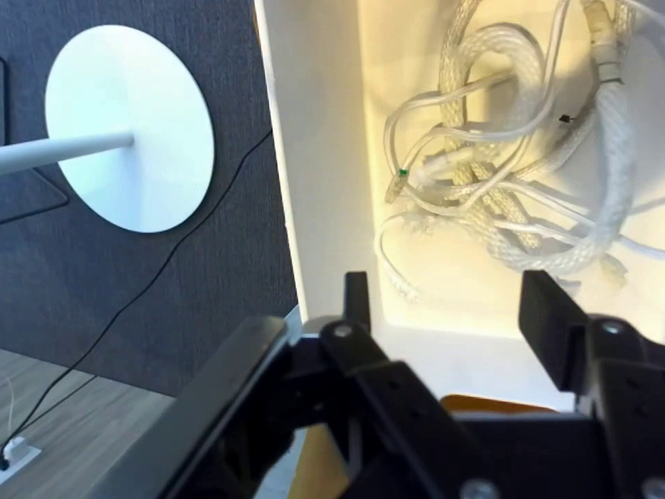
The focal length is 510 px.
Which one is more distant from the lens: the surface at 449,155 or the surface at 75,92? surface at 75,92
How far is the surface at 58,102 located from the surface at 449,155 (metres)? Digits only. 1.55
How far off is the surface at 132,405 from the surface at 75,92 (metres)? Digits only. 1.07
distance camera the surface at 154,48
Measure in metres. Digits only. 1.43
